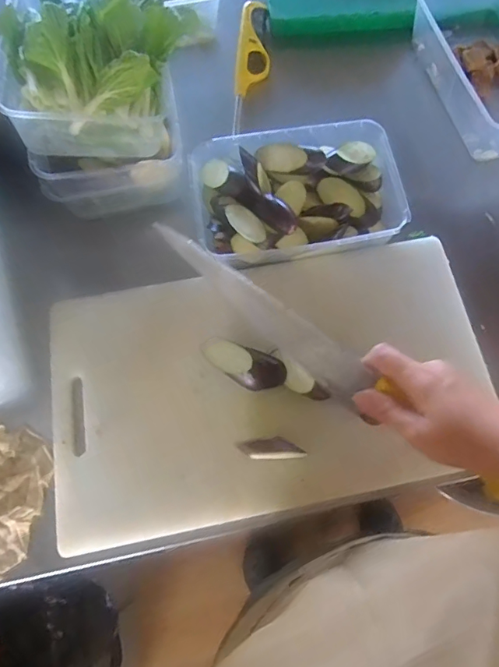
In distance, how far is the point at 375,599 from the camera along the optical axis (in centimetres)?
24.2

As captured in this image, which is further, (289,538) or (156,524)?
(289,538)

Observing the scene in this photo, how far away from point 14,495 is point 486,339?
1.784ft

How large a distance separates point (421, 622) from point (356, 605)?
0.118 feet

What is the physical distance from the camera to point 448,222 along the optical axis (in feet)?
1.911

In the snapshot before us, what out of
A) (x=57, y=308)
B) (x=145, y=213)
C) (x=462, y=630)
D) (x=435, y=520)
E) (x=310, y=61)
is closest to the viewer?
(x=462, y=630)

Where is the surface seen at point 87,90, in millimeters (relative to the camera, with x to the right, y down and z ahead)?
(-149, -225, 447)

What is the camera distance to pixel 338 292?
1.672 feet

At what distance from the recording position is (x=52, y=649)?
2.323 feet

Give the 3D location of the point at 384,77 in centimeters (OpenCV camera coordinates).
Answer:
(19.5, -37.0, 66.7)

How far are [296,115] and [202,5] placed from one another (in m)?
0.191

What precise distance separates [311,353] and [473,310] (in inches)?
11.58

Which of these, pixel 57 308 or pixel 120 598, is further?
pixel 120 598

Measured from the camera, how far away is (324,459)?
46.3 cm

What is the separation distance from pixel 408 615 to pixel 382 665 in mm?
24

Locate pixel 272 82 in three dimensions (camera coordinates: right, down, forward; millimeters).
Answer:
(34, -356, 665)

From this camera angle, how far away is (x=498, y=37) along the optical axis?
0.650 metres

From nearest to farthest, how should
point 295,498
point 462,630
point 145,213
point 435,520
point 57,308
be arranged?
point 462,630, point 295,498, point 57,308, point 145,213, point 435,520

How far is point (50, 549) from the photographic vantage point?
1.501 feet

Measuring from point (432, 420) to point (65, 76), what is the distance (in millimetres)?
429

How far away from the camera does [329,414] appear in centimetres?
47.2

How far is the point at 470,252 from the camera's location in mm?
579

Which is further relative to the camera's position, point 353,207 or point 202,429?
point 353,207
